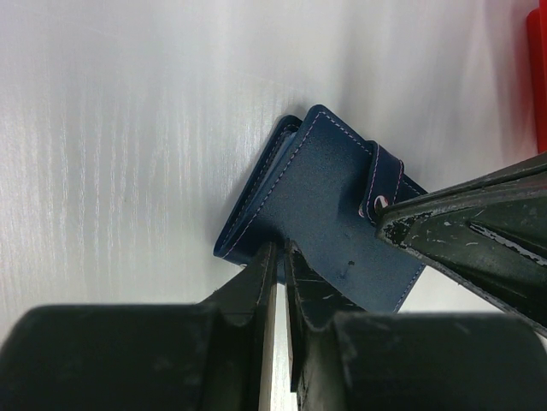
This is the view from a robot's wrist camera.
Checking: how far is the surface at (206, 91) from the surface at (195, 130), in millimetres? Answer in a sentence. The distance is about 17 millimetres.
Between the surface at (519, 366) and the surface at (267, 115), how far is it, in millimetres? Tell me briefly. approx 134 millimetres
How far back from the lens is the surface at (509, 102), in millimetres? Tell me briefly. About 209 millimetres from the camera.
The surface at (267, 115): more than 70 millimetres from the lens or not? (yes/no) Yes.
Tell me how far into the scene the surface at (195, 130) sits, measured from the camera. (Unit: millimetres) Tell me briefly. Maybe 138 millimetres.
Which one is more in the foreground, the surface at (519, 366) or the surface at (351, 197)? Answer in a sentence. That's the surface at (519, 366).
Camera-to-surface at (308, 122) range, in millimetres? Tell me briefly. 144 millimetres or so.
